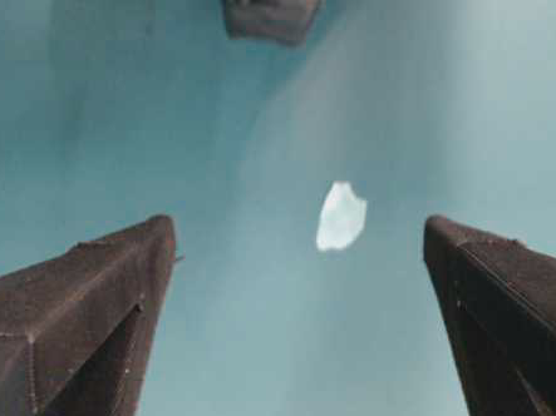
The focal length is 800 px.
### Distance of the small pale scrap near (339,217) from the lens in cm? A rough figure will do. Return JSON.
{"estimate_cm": 21}

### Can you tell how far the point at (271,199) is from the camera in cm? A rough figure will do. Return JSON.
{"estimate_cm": 21}

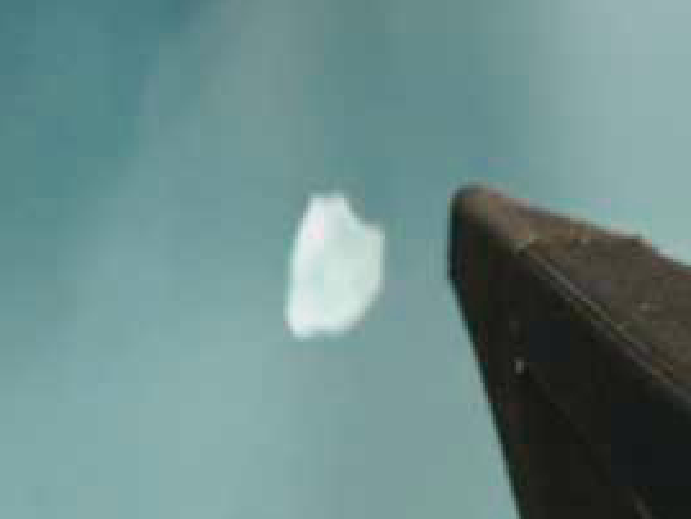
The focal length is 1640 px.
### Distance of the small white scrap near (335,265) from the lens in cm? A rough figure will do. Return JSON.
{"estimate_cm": 21}

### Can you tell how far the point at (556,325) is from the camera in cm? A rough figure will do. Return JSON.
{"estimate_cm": 14}

